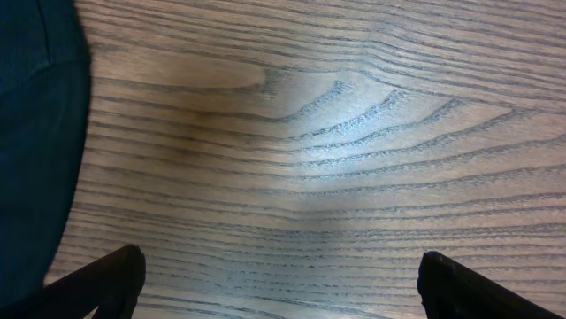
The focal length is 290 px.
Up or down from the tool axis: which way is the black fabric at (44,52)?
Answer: up
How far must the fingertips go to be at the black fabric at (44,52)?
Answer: 144 mm
